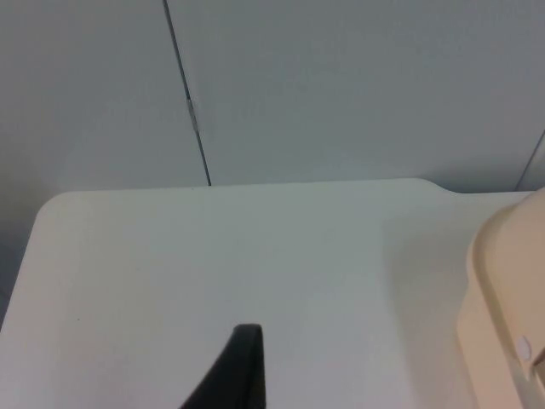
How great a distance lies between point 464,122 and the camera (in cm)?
59.1

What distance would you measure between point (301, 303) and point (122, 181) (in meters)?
0.278

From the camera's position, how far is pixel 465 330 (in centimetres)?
50.3

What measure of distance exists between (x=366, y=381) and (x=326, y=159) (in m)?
0.262

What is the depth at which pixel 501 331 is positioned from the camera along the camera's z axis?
399mm

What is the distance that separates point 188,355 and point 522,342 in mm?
314

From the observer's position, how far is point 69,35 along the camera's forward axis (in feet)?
1.582

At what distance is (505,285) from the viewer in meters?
0.408

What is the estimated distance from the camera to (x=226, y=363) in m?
0.098

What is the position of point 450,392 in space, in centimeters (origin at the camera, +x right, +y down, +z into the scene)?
(16.8, 17.1, 50.5)

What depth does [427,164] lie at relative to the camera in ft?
2.130

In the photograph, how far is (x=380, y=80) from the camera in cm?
53.7

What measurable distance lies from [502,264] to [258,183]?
336 mm

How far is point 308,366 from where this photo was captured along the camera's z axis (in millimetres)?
524

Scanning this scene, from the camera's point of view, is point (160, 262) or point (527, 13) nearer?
point (527, 13)

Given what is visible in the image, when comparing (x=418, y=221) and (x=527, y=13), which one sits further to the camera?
(x=418, y=221)

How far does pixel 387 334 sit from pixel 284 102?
0.872ft

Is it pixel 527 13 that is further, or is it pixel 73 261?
pixel 73 261

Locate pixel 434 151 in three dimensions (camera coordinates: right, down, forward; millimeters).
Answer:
(191, -75, 630)

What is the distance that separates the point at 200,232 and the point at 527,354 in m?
0.382

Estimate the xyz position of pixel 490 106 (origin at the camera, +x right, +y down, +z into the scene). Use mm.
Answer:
(234, -116, 573)
